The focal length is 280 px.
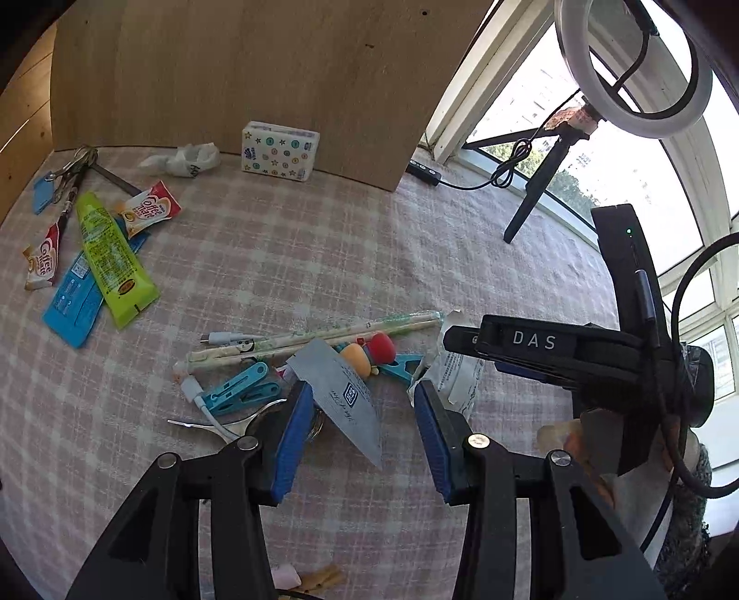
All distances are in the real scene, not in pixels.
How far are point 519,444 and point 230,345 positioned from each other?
271mm

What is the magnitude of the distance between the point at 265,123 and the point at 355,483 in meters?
0.319

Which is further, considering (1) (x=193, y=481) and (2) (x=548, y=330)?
(2) (x=548, y=330)

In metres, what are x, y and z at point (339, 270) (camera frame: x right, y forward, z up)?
(-0.022, 0.239, 0.036)

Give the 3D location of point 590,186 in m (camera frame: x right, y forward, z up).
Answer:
(0.448, 0.389, 0.252)

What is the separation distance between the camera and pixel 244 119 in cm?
22.2

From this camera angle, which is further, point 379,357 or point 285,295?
point 285,295

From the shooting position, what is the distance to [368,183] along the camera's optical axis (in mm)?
292

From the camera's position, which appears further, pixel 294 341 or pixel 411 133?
pixel 411 133

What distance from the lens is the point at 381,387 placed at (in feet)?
0.688

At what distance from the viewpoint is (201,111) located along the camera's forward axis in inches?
8.04

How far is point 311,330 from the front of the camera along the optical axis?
0.209 meters

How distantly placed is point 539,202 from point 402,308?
388 mm

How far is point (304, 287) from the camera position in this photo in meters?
0.222

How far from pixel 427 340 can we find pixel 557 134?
0.305m

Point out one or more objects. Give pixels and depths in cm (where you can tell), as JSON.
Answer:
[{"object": "crumpled wrapper", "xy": [184, 159], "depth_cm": 20.4}, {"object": "spoon", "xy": [216, 426], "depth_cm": 14.5}, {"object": "white cable", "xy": [191, 388]}, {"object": "tissue pack", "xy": [279, 150], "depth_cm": 22.6}, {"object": "red-and-orange toy", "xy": [369, 353], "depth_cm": 19.5}, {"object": "wooden board", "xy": [259, 69]}]

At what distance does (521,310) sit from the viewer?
298 millimetres

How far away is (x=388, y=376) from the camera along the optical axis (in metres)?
0.215
